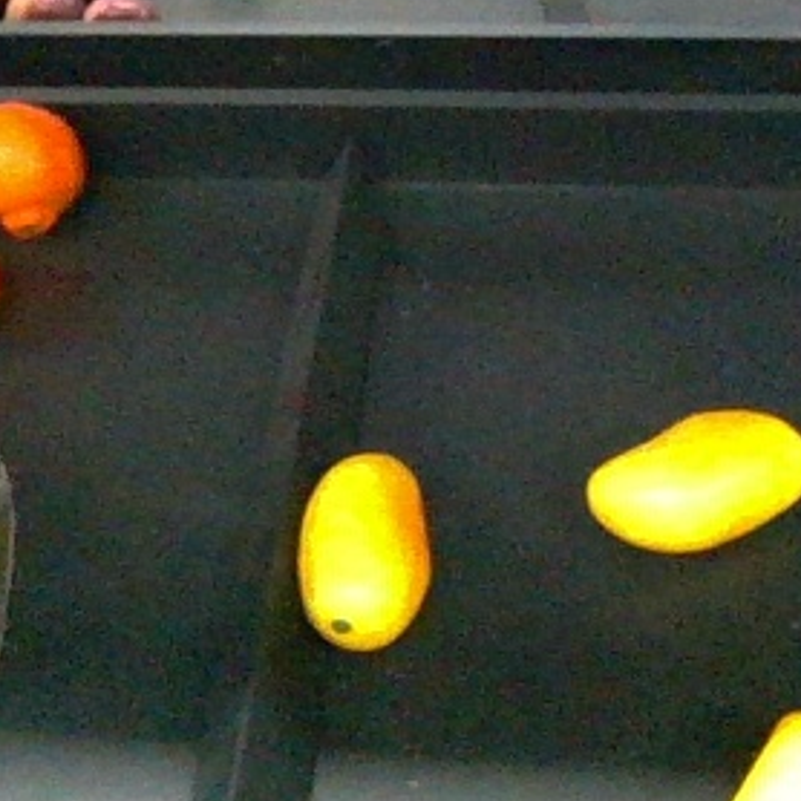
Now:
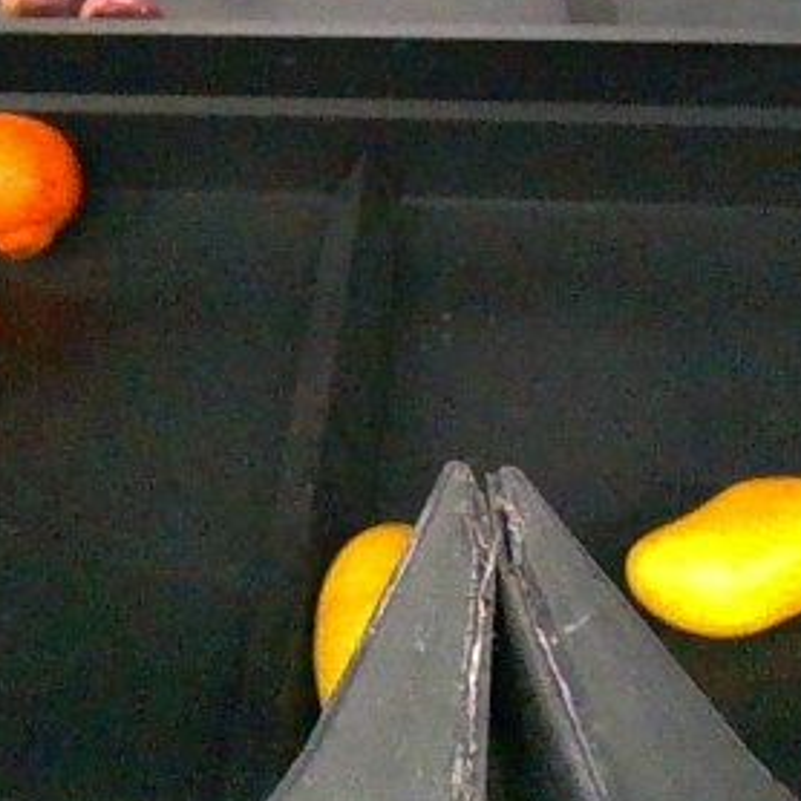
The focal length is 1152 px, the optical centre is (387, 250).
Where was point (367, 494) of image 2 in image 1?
[348, 431]
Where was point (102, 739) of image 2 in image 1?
[102, 641]
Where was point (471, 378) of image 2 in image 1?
[447, 338]
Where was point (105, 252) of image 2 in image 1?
[106, 231]
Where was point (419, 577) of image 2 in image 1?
on the gripper
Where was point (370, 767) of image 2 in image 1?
on the gripper
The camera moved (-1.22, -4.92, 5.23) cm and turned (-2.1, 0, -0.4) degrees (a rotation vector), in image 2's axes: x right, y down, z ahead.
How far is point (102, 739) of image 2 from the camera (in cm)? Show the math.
Same point in image 1: (102, 641)
Lens distortion: small
With the camera's turn undone = (102, 641) rotated by (2.1, 0, 0.4) degrees = (103, 593)
Disparity in y = 593 - 739 = -146 px
Pixels from centre = 593 - 250 = 343 px
Depth = (focal length × move down - pixels from centre × move ahead) / disparity = (1152 × (-4.92) - 343 × 5.23) / (-146) = (-5667.84 - 1793.89) / (-146) = -7461.73 / (-146) = 51.1 cm
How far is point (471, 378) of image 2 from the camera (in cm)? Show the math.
Same point in image 1: (447, 338)
Lens distortion: small
With the camera's turn undone = (447, 338) rotated by (2.1, 0, 0.4) degrees = (446, 296)
Disparity in y = 296 - 378 = -82 px
Pixels from centre = 296 - 250 = 46 px
Depth = (focal length × move down - pixels from centre × move ahead) / disparity = (1152 × (-4.92) - 46 × 5.23) / (-82) = (-5667.84 - 240.58) / (-82) = -5908.42 / (-82) = 72.1 cm
